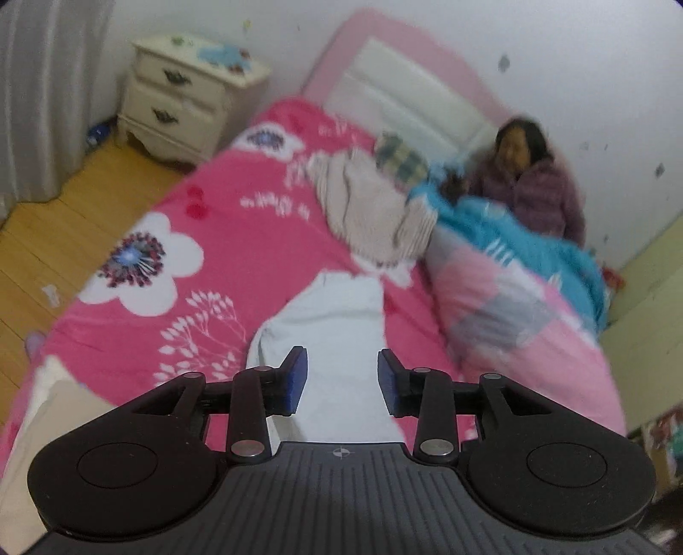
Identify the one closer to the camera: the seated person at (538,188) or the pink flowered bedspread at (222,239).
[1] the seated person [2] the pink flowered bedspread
[2] the pink flowered bedspread
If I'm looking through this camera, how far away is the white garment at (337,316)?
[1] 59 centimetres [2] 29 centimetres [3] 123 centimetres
[1] 59 centimetres
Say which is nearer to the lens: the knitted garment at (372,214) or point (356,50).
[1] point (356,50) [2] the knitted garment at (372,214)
[2] the knitted garment at (372,214)
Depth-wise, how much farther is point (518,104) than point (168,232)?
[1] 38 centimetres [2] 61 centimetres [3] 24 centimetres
[2] 61 centimetres
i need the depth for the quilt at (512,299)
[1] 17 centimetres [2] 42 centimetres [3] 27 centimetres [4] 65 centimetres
[4] 65 centimetres
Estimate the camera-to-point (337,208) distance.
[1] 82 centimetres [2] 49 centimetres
[1] 82 centimetres
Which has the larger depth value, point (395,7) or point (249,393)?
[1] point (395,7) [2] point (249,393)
[1] point (395,7)
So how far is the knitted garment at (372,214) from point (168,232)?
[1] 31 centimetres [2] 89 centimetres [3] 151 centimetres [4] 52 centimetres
[4] 52 centimetres
